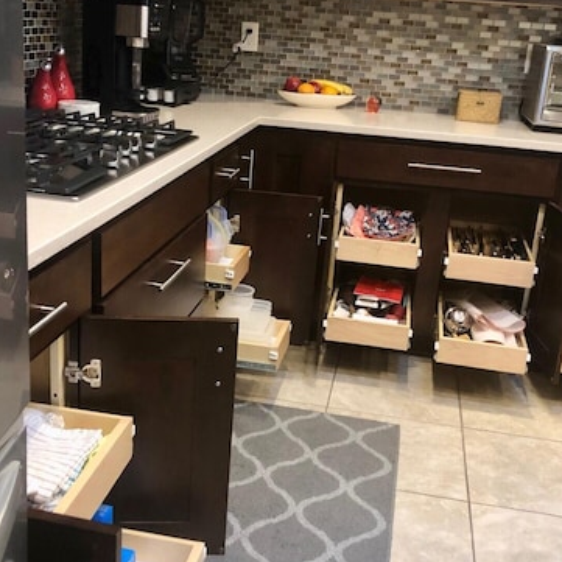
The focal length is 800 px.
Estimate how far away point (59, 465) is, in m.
1.143
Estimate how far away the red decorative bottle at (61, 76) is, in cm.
233.0
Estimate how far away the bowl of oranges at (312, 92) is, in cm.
299.2
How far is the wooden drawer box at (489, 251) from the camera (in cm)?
260.0
